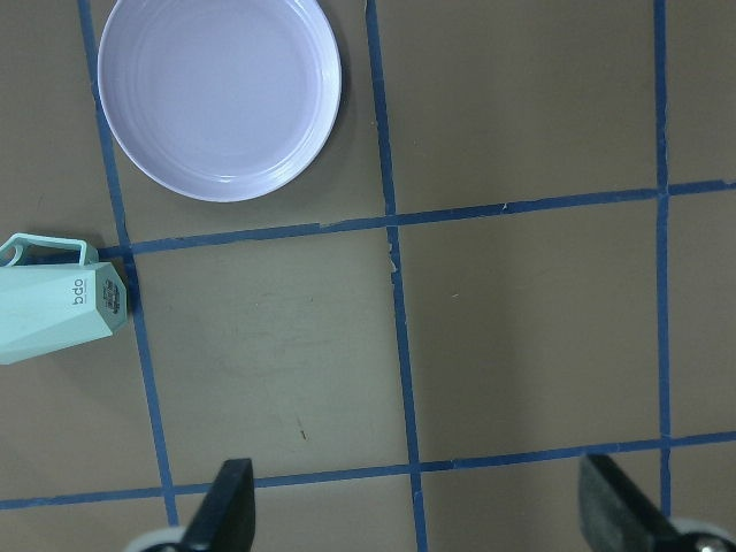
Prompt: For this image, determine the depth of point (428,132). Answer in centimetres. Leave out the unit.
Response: 46.6

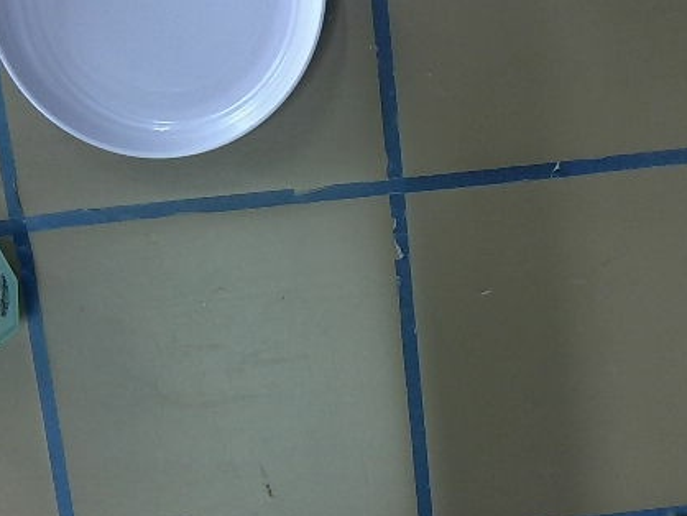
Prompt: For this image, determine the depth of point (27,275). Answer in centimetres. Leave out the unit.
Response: 50.0

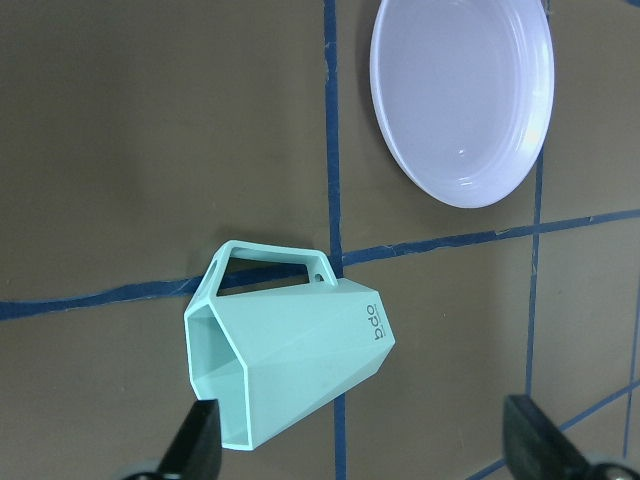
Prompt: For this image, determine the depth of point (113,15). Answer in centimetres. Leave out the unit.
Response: 23.7

